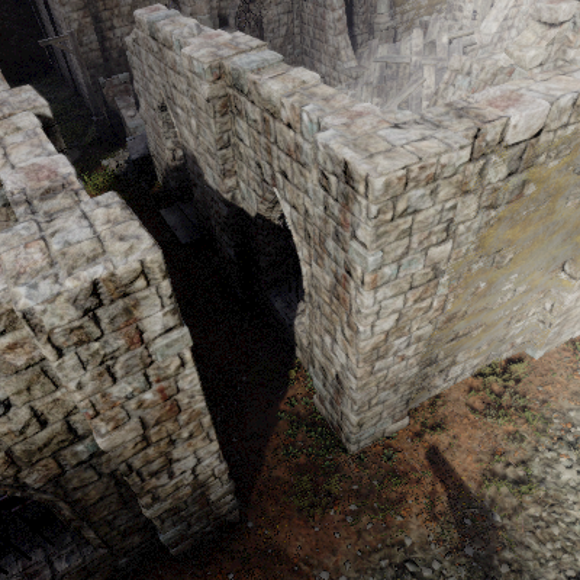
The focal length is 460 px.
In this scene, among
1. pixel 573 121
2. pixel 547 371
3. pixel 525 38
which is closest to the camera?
pixel 573 121

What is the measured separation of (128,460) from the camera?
535 cm

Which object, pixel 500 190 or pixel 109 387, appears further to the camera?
pixel 500 190

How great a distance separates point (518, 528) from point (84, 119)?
25.5 meters

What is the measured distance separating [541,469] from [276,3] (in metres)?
22.7

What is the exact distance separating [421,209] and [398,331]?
214 cm

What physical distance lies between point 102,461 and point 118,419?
1234mm

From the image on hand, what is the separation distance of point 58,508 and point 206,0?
21617 millimetres

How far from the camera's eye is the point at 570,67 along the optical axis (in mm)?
7067

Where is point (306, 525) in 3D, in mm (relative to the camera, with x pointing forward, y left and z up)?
(8251, -257, -4244)

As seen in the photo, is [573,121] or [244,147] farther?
[244,147]

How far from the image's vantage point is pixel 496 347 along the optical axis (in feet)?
33.0

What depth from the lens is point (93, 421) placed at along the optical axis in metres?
4.64

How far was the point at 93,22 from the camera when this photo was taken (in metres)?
22.2

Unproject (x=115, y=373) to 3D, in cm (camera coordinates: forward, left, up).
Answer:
(447, 178, -85)

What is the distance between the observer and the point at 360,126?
236 inches

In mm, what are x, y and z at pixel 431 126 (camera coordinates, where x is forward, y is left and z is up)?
(5882, -1638, 1932)

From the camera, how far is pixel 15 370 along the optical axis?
13.7 feet

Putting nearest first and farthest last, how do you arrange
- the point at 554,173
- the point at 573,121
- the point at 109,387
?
the point at 109,387
the point at 573,121
the point at 554,173

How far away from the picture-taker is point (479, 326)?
30.2 feet

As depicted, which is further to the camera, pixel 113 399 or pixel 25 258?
pixel 113 399

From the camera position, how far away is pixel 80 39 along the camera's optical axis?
22.0 metres

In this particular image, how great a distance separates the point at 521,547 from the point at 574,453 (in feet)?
7.14
